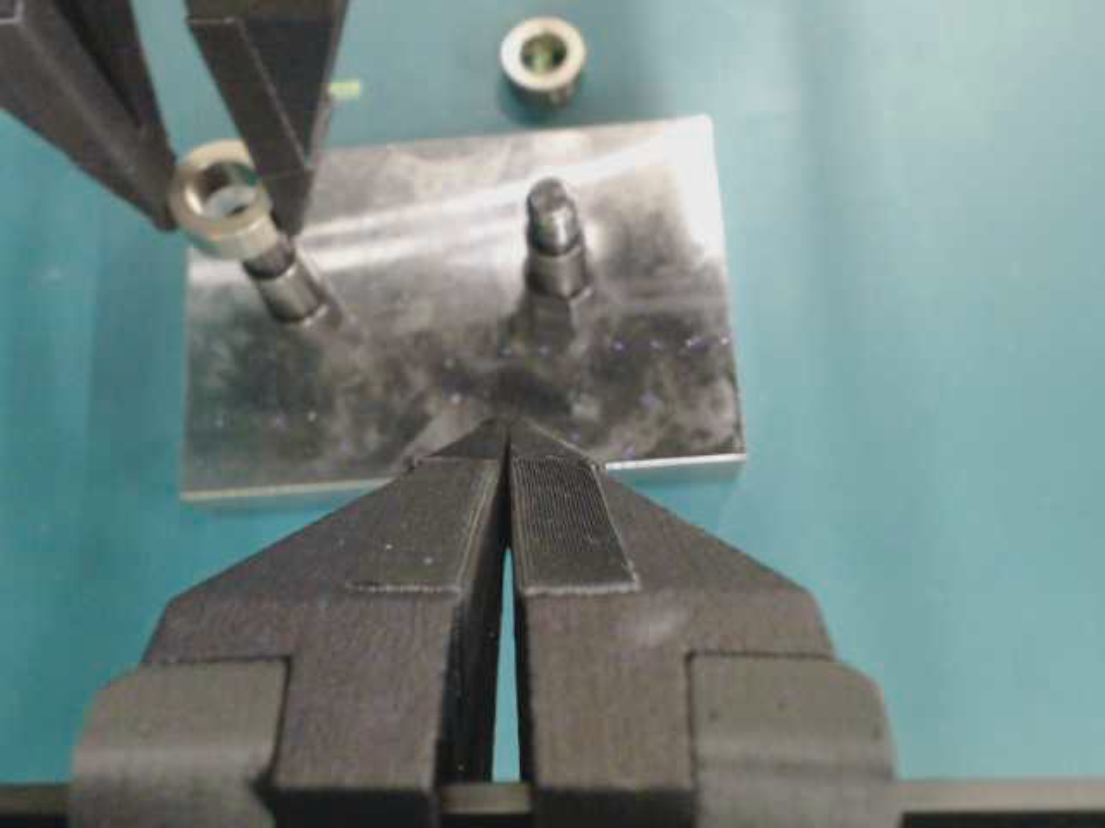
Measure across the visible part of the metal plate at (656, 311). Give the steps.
True size ≈ 14.8 cm
Opposite edges: (186, 328), (727, 290)
Size in pixels = √((727 − 186)² + (328 − 290)²) = 542 px
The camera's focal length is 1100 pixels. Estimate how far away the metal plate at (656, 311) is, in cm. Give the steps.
Distance = focal length × true size / size in pixels = 1100 × 14.8 / 542 = 30.0 cm
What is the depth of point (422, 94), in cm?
34.2
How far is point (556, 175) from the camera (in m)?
0.307
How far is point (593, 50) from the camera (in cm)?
34.2
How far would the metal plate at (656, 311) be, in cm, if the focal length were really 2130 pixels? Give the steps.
Distance = focal length × true size / size in pixels = 2130 × 14.8 / 542 = 58.2 cm
